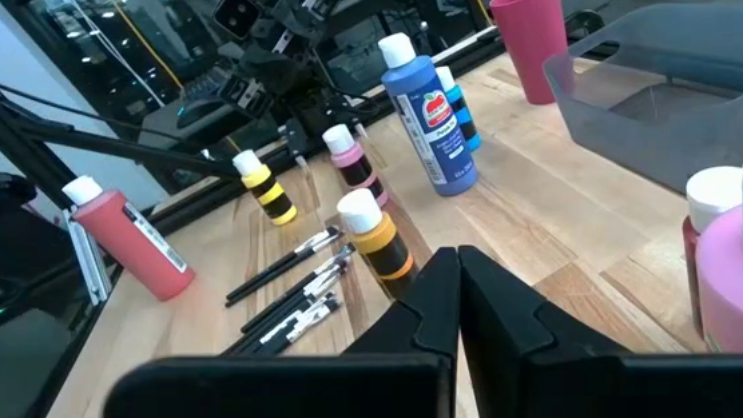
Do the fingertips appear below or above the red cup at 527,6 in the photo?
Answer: below
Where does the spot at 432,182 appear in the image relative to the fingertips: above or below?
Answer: above
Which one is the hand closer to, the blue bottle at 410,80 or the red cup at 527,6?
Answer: the blue bottle
